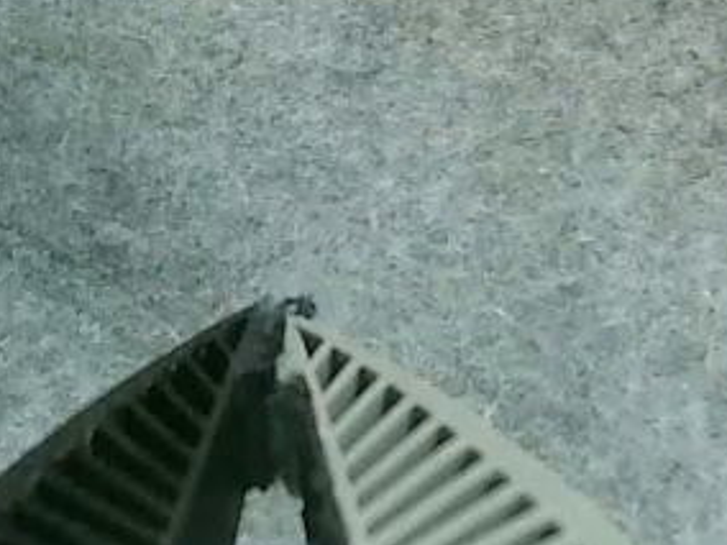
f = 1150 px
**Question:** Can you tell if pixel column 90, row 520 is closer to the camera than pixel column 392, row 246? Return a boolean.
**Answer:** true

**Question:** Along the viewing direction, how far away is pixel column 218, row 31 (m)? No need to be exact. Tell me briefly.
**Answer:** Looks like 0.21 m.

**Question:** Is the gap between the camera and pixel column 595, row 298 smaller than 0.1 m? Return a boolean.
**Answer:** false

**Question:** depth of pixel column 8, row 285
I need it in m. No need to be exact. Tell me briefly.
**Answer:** Somewhere near 0.19 m.

